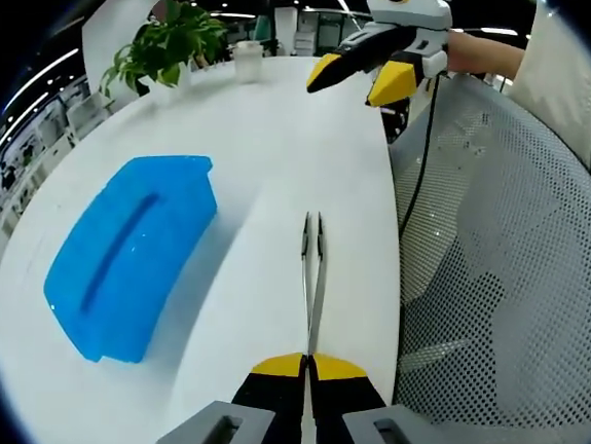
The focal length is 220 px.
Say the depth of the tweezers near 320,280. 14.9 centimeters
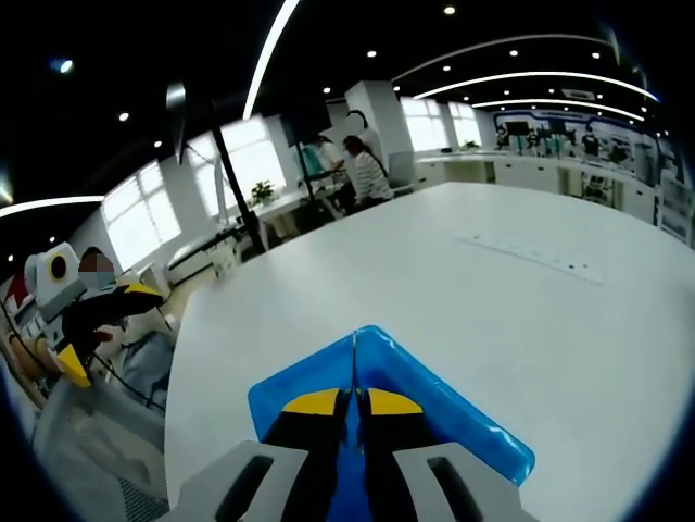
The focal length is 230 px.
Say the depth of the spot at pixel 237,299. 43.4 centimeters
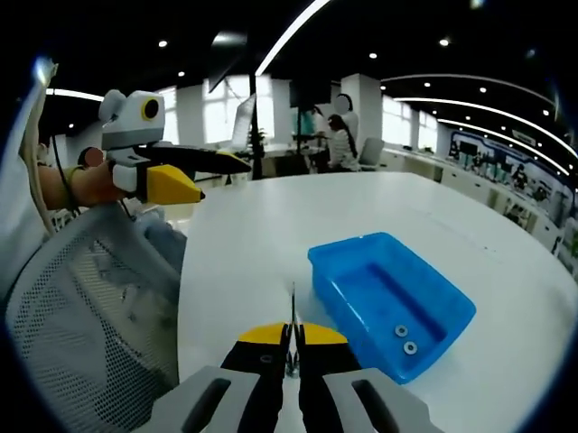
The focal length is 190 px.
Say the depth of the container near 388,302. 19.4 centimeters
